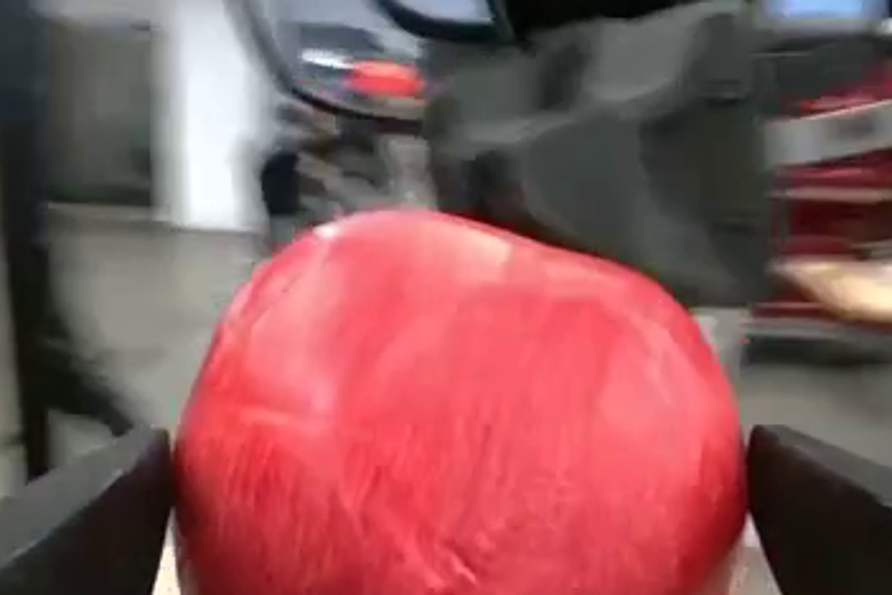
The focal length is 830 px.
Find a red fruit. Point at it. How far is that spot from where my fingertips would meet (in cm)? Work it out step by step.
Where the fingertips would meet: at (456, 460), depth ≈ 10.9 cm
Red fruit: at (461, 507), depth ≈ 9.2 cm
Ahead = object depth - fingertip depth = 9.2 - 10.9 = -1.7 cm
Right of the fingertips ≈ -0.1 cm
Down from the fingertips ≈ 0.2 cm
Distance = sqrt(ahead^2 + right^2 + down^2) = sqrt((-1.7)^2 + (-0.1)^2 + 0.2^2) = 1.7 cm
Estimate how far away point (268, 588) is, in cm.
9.4
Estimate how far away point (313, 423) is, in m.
0.095
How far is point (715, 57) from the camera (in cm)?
16.5
